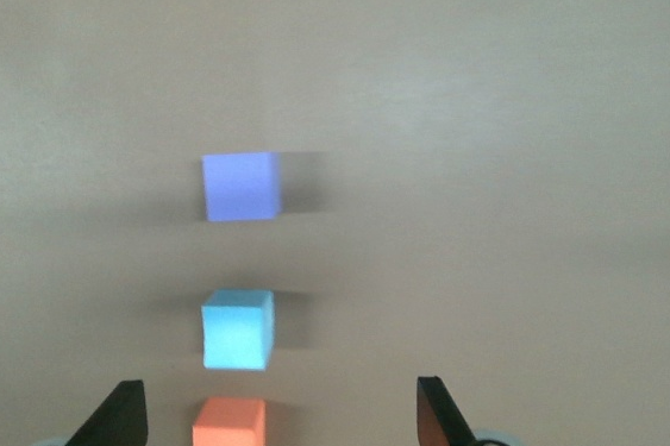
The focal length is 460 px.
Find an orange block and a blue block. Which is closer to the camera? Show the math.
Orange block: at (229, 427), depth ~ 45.3 cm
Blue block: at (242, 181), depth ~ 41.1 cm
Comparison: 41.1 < 45.3
Answer: blue block
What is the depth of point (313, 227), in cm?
47.2
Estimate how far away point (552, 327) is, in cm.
47.2
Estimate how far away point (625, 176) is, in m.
0.444
